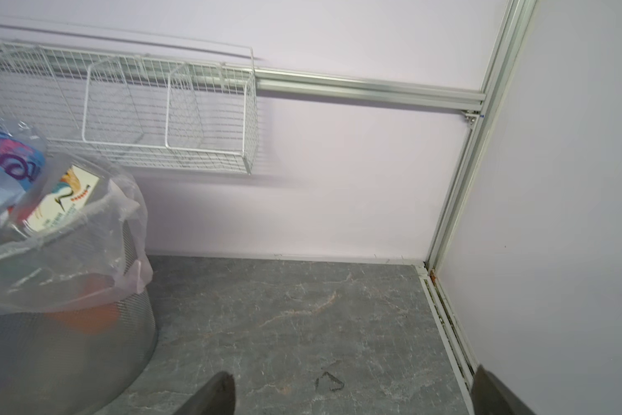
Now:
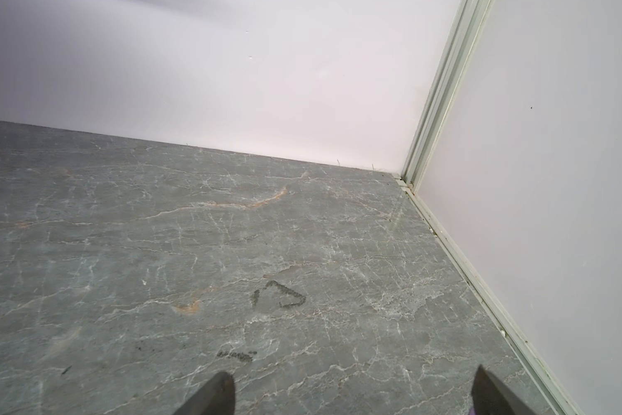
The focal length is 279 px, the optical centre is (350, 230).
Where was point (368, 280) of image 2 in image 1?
[383, 371]
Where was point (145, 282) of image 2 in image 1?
[263, 372]
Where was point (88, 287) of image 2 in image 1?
[239, 376]
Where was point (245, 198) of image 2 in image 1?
[311, 304]
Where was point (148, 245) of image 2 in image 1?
[262, 347]
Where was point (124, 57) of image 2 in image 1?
[243, 217]
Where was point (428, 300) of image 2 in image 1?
[422, 387]
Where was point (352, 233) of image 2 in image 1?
[377, 331]
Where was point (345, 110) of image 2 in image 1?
[377, 229]
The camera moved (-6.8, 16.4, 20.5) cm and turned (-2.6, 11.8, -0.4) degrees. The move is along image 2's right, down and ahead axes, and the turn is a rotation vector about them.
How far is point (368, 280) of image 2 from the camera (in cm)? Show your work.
Match in image 1: (383, 371)
Lens distortion: small, but non-square pixels can throw off triangulation
Estimated depth ~ 31.9 cm
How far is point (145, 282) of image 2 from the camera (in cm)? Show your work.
Match in image 1: (263, 372)
Lens distortion: small, but non-square pixels can throw off triangulation
Estimated depth ~ 24.5 cm
